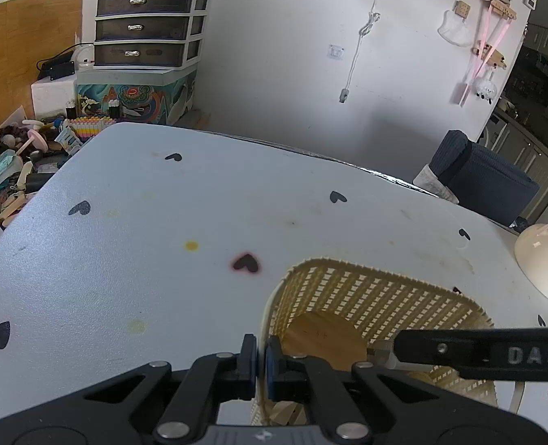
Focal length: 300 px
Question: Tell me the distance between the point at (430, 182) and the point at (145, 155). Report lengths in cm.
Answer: 68.7 cm.

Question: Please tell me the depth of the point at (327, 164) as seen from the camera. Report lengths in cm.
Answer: 51.3 cm.

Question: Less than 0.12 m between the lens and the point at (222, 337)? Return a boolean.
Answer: False

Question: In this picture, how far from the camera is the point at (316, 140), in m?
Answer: 1.173 m.

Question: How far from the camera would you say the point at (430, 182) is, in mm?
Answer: 737 mm.

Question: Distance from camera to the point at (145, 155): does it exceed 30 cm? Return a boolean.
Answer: True

